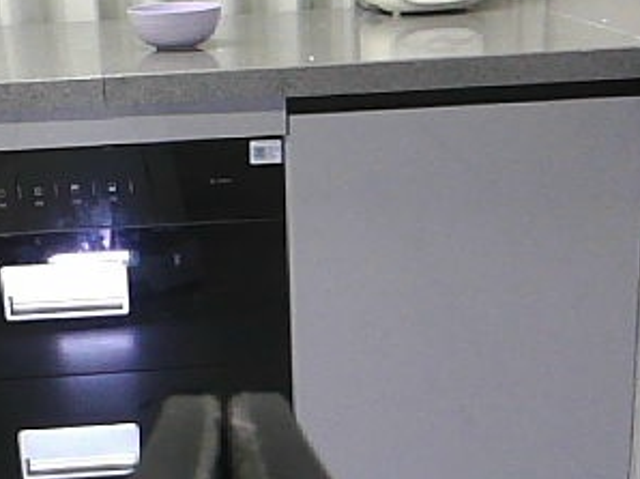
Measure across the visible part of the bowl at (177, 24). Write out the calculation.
Real size ≈ 11.4 cm
Endpoints: (132, 24), (215, 24)
Size in the image = 215 − 132 = 83 px
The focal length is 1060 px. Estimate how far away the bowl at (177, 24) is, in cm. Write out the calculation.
Depth = focal length × real size ÷ size in the image = 1060 × 11.4 ÷ 83 = 145.6 cm
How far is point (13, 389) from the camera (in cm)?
142.2
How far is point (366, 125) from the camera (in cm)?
132.4
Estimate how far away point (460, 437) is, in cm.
146.1
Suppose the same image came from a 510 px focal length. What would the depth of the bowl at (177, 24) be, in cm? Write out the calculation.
Depth = focal length × real size ÷ size in the image = 510 × 11.4 ÷ 83 = 70.0 cm
